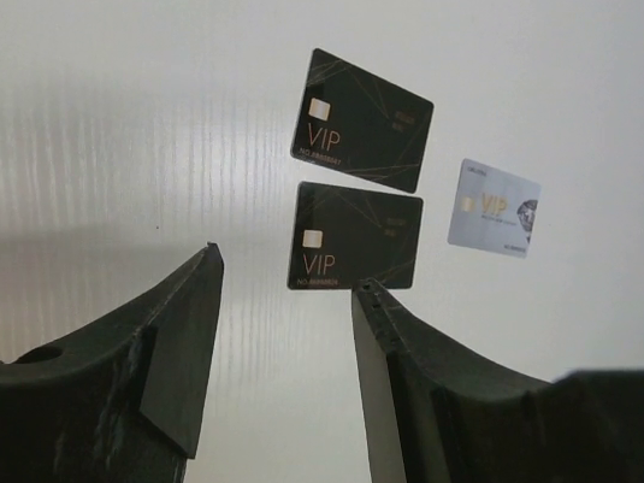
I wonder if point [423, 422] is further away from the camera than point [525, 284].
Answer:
no
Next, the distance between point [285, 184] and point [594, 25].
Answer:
0.283 m
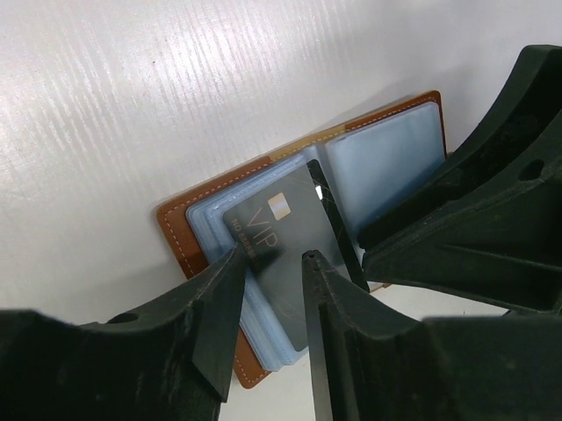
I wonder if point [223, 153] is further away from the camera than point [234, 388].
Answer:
no
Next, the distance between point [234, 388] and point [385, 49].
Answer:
0.198 m
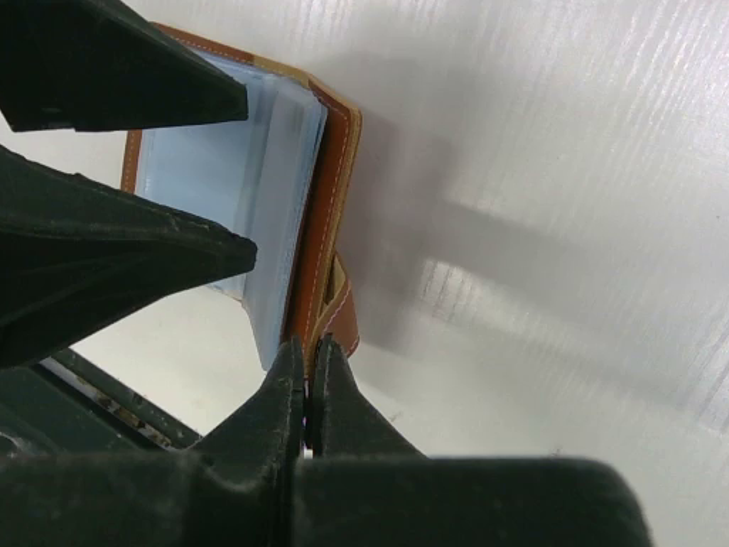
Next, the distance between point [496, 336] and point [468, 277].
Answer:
0.023 m
